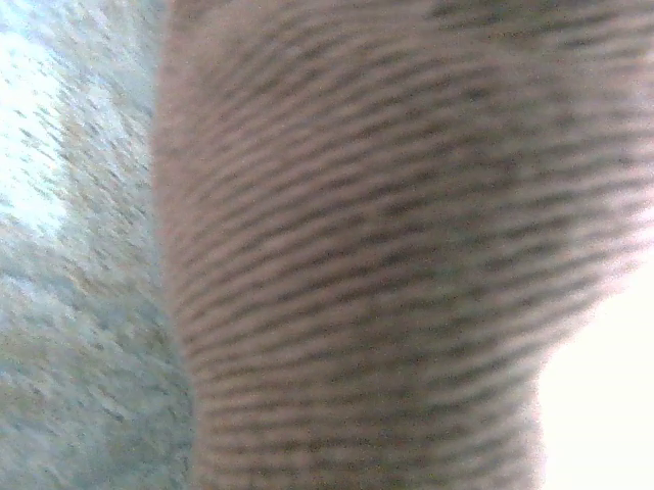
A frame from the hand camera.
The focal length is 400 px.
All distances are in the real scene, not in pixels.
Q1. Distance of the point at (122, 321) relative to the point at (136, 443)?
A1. About 0.024 m

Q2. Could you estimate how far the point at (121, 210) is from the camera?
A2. About 0.065 m

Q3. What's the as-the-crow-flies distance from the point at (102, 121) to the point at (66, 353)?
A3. About 0.036 m

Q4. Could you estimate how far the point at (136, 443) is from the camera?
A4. About 0.072 m

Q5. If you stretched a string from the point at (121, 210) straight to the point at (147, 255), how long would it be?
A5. About 0.009 m

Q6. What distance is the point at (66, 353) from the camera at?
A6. About 0.061 m

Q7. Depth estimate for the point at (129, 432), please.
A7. About 0.071 m

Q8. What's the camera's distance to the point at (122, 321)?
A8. About 0.067 m

